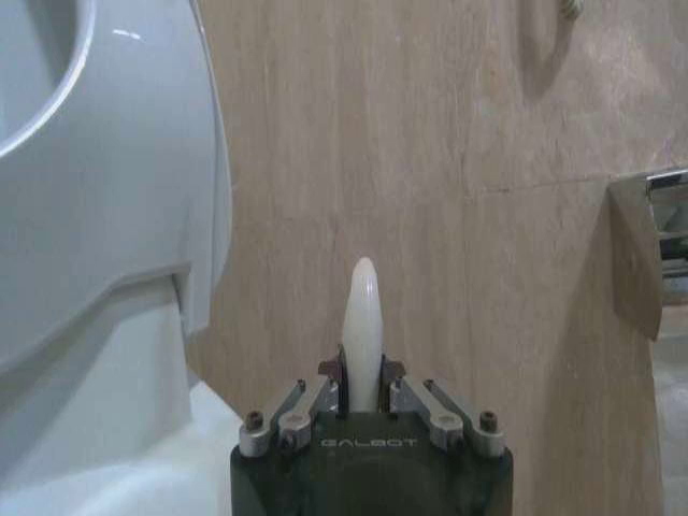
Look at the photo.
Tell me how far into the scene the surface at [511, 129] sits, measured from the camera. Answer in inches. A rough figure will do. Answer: That's 18 inches.
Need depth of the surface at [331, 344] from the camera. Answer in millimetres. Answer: The camera is 494 millimetres from the surface at [331, 344].
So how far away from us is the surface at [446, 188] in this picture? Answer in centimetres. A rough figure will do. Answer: Its depth is about 46 centimetres.
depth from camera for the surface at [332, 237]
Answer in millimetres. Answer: 492 millimetres, roughly.
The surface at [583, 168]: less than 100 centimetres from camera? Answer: yes
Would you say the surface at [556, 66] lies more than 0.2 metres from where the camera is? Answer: yes
